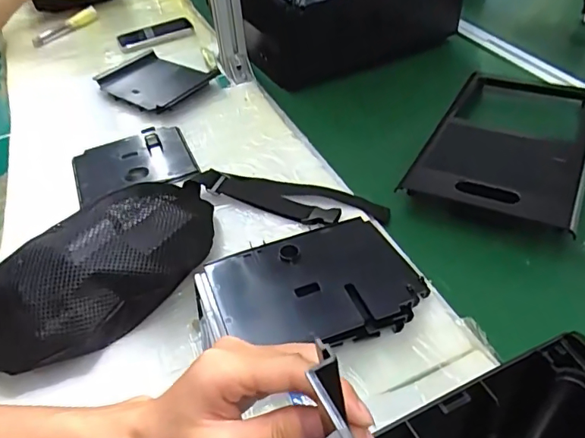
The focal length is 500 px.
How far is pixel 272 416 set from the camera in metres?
0.238

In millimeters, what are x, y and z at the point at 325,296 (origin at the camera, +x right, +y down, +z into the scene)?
(29, 70, 448)

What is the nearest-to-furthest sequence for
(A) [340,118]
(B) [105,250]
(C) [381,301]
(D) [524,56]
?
(C) [381,301] < (B) [105,250] < (A) [340,118] < (D) [524,56]

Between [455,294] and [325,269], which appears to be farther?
[455,294]

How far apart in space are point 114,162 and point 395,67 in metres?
0.509

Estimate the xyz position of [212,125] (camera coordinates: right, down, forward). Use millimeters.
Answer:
(-117, -137, 744)

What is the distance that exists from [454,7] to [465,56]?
0.353 ft

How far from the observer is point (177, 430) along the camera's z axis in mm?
242

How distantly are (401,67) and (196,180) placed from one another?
1.566 feet

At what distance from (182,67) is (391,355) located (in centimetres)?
65.5

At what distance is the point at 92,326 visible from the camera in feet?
1.445

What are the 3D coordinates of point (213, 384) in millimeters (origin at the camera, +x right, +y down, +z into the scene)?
(-38, 80, 237)

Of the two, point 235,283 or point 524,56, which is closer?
point 235,283

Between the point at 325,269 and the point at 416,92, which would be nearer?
the point at 325,269

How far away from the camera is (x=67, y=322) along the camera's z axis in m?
0.432

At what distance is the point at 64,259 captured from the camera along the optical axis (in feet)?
1.456

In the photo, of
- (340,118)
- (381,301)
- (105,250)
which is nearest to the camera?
(381,301)

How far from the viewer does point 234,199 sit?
61.9 cm

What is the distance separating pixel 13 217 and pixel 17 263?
1011 millimetres

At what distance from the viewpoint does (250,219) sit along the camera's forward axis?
59.4cm

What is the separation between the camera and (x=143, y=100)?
811 millimetres

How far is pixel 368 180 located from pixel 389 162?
57 mm

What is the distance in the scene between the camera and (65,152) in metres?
1.114
